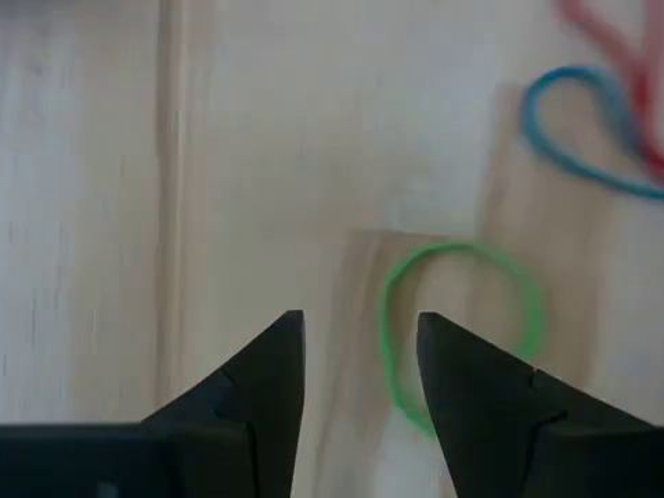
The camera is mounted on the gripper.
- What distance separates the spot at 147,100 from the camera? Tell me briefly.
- 0.136 m from the camera.
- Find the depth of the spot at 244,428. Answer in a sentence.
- It's roughly 0.056 m from the lens.
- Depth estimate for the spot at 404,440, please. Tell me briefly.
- 0.152 m, roughly.
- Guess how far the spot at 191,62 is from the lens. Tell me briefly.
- About 0.135 m from the camera.
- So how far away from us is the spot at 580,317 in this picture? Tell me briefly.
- Approximately 0.146 m.
